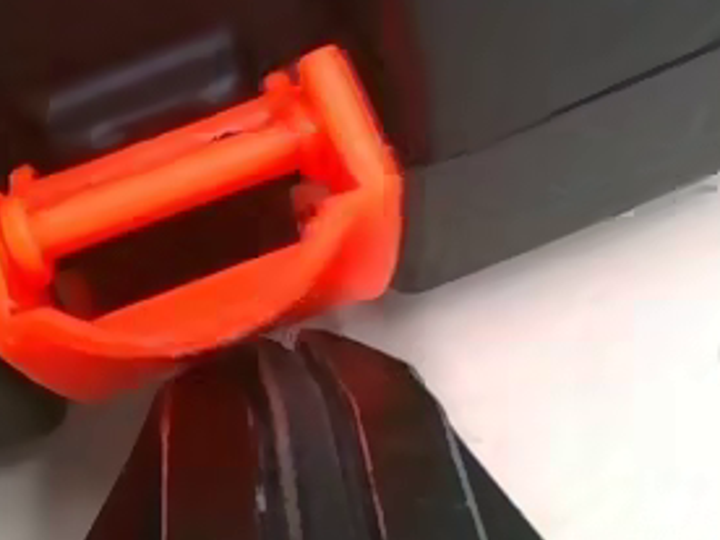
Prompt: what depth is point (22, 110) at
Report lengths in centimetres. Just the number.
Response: 7.3

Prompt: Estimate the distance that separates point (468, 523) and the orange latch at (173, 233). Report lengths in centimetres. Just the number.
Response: 2.9

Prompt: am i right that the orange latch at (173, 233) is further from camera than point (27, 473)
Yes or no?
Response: no

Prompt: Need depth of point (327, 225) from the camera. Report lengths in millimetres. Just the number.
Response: 69

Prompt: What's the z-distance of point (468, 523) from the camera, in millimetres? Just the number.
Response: 66

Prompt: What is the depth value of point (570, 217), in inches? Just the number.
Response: 3.9

